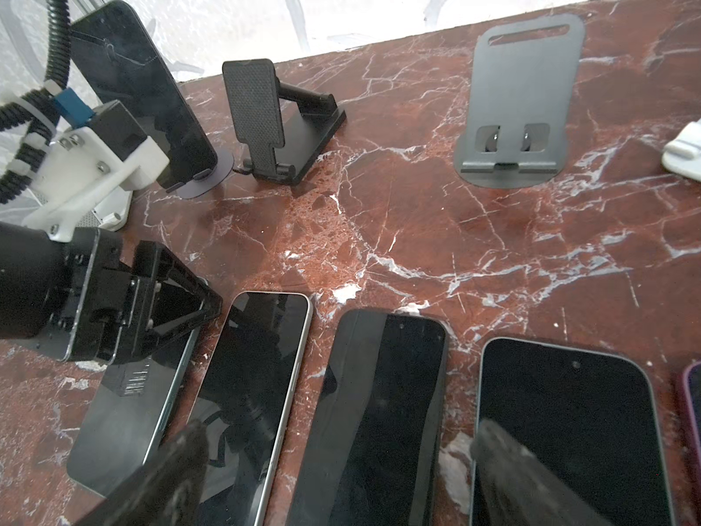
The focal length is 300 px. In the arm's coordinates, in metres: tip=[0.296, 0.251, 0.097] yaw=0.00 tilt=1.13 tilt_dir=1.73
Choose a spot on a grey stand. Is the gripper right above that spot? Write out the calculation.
Grey stand: pixel (512, 141)
Where the gripper would land: (384, 460)
Gap right in the image ≈ 0.113 m
Gap up in the image ≈ 0.166 m
Image right, in the arm's axes = (cos(yaw), sin(yaw)) = (cos(0.00), sin(0.00)) = (1.000, 0.000)
Image up, in the arm's axes = (-sin(yaw), cos(yaw)) = (0.000, 1.000)
Move = gap right · image right + gap up · image up = 0.113 · (1.000, 0.000) + 0.166 · (0.000, 1.000) = (0.113, 0.166) m
New position = tip + move = (0.296, 0.251) + (0.113, 0.166) = (0.409, 0.417) m
Distance to move = √(0.113² + 0.166²) = 0.201 m
Lined up (within 0.02 m)? 0.201 ≥ 0.02, so no
